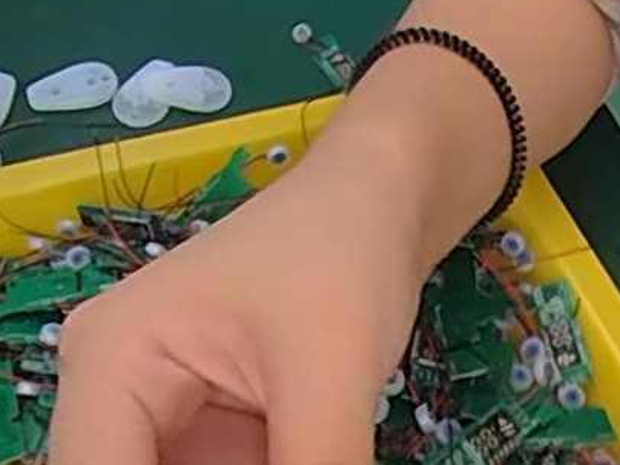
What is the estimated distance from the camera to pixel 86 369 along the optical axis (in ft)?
0.556

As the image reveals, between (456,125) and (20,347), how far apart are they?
0.492 ft

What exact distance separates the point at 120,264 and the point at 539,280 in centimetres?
13.8

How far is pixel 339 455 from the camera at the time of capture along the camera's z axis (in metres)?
0.162

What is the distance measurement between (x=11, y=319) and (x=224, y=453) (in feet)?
0.389

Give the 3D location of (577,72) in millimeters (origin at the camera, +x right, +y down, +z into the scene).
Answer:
(90, -54, 310)

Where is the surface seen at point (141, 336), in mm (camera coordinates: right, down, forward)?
(-31, 20, 173)

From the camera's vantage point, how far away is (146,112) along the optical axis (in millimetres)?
381

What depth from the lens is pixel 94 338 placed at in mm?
173

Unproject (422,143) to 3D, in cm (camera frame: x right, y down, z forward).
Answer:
(2.7, -2.1, 22.0)

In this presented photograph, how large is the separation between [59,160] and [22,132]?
58 mm

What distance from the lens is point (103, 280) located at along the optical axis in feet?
0.978

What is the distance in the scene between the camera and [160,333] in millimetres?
174

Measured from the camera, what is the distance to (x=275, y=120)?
33.9cm

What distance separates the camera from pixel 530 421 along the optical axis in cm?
26.1

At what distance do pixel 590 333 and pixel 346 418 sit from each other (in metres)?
0.149

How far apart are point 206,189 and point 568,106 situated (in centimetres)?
12.7

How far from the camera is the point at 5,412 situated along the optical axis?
27.7 cm
